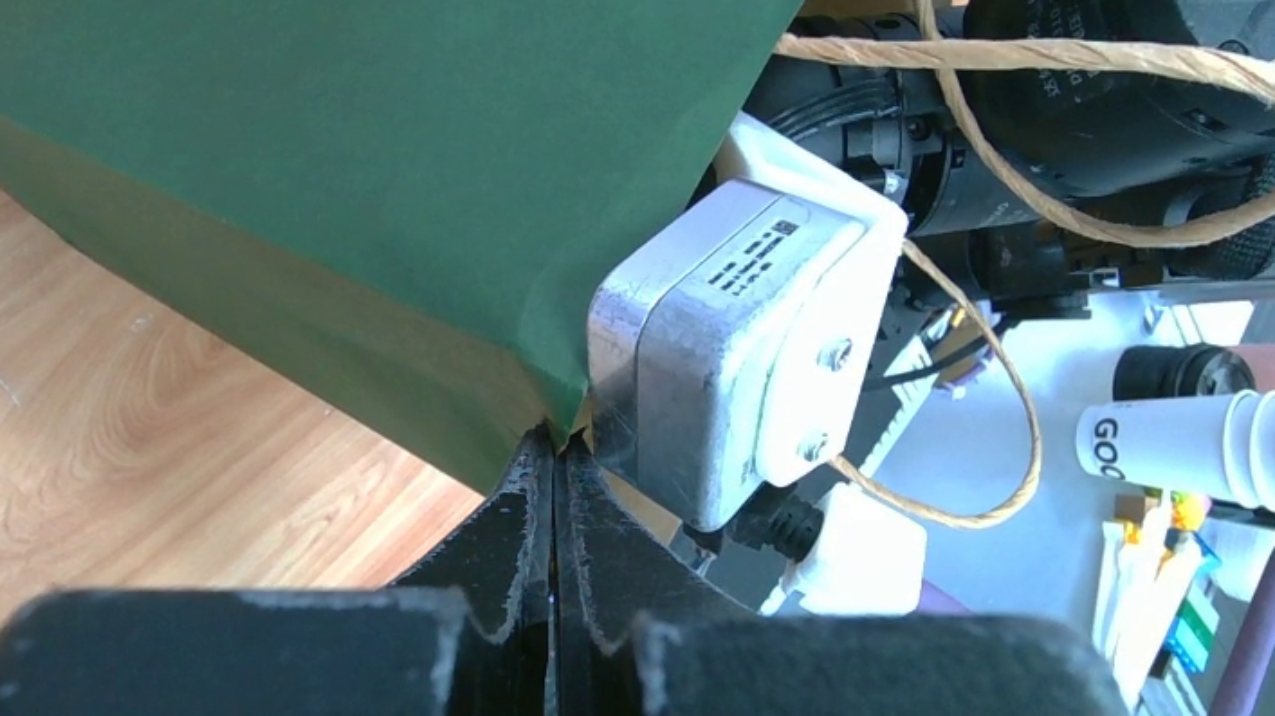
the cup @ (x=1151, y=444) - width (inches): 2.8
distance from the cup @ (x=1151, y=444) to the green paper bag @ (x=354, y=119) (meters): 0.709
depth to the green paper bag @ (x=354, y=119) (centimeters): 14.5
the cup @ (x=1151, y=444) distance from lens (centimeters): 62.0
